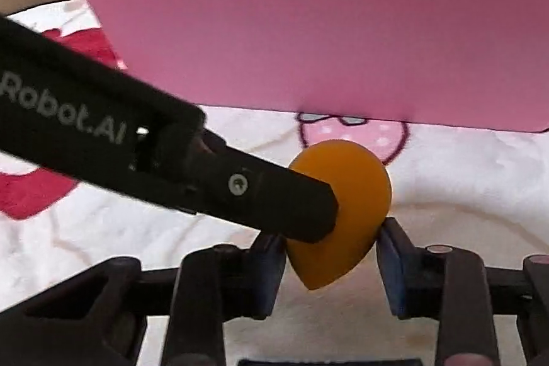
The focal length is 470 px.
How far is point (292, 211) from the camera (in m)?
0.115
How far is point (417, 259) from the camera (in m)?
0.100
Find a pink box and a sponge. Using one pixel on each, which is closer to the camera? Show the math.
Pink box: at (472, 29), depth ≈ 21.5 cm
Sponge: at (357, 177), depth ≈ 13.3 cm
Comparison: 13.3 < 21.5
Closer to the camera: sponge
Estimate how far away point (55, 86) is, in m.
0.062
